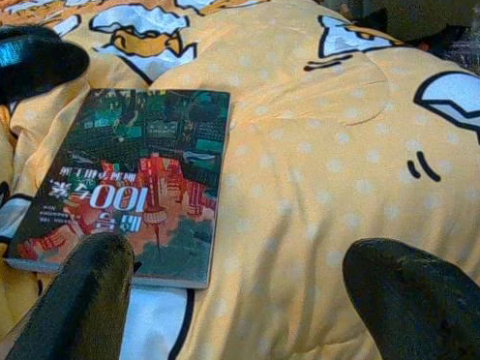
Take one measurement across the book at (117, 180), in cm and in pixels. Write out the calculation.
Real span ≈ 14.5 cm
Opposite edges: (47, 172), (218, 192)
Apparent span = √((218 − 47)² + (192 − 172)²) = 172 px
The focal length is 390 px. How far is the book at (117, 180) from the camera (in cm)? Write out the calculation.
Distance from the camera = focal length × real span ÷ apparent span = 390 × 14.5 ÷ 172 = 32.9 cm
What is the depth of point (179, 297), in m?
0.267
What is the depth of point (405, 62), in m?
0.368
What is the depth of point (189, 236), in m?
0.282
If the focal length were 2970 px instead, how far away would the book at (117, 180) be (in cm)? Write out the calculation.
Distance from the camera = focal length × real span ÷ apparent span = 2970 × 14.5 ÷ 172 = 250.4 cm
